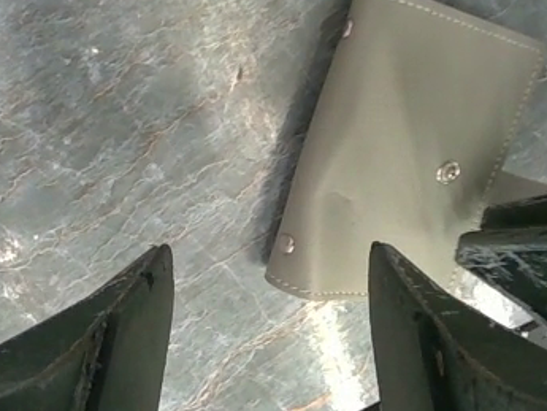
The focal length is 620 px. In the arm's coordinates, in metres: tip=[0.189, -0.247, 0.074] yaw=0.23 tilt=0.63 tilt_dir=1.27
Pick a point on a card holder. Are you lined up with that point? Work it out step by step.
Card holder: pixel (403, 140)
Spot straight below the gripper: (202, 181)
Offset right in the picture ~ 0.064 m
Offset up in the picture ~ 0.013 m
Picture right, in the arm's axes = (cos(yaw), sin(yaw)) = (cos(0.23), sin(0.23)) = (0.974, 0.228)
Picture up, in the arm's axes = (-sin(yaw), cos(yaw)) = (-0.228, 0.974)
Move = offset right * picture right + offset up * picture up = 0.064 * (0.974, 0.228) + 0.013 * (-0.228, 0.974) = (0.059, 0.027) m
Target = tip + move = (0.189, -0.247) + (0.059, 0.027) = (0.248, -0.220) m
Length of the move = sqrt(0.059**2 + 0.027**2) = 0.065 m
Lined up (within 0.02 m)? 0.065 >= 0.02, so no
